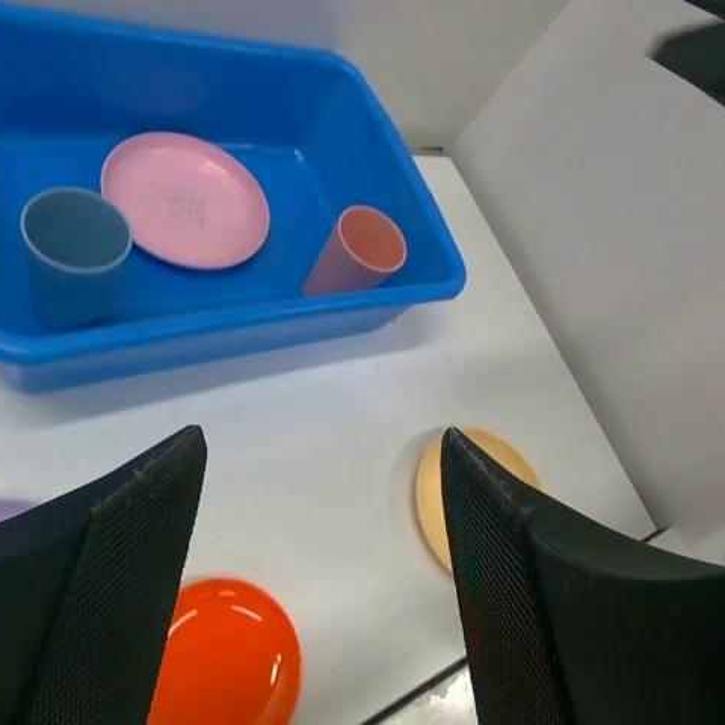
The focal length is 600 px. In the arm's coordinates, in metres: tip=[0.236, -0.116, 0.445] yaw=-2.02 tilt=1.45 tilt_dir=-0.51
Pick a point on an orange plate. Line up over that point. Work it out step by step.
Orange plate: pixel (233, 660)
Going straight down, the gripper lands at: (94, 636)
Error right in the image ≈ 0.118 m
Error up in the image ≈ -0.012 m
Image right, in the arm's axes = (cos(yaw), sin(yaw)) = (cos(-2.02), sin(-2.02)) = (-0.434, -0.901)
Image up, in the arm's axes = (-sin(yaw), cos(yaw)) = (0.901, -0.434)
Move = error right · image right + error up · image up = 0.118 · (-0.434, -0.901) + (-0.012) · (0.901, -0.434) = (-0.062, -0.101) m
New position = tip + move = (0.236, -0.116) + (-0.062, -0.101) = (0.174, -0.217) m
Length of the move = √((-0.062)² + (-0.101)²) = 0.119 m
Lined up before the move (within 0.02 m)? 0.119 ≥ 0.02, so no
